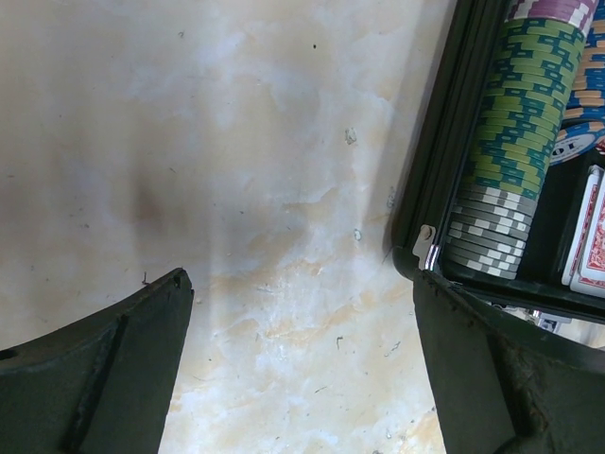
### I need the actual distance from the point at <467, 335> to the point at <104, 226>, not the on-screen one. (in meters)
It comes to 0.131 meters.

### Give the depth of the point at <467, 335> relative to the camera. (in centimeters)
About 10.0 centimeters from the camera.

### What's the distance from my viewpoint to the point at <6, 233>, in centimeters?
About 14.2 centimeters.

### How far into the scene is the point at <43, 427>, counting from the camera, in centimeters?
Looks like 6.4 centimeters.

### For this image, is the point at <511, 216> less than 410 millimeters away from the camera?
yes

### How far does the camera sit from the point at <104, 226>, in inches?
6.1 inches or so.

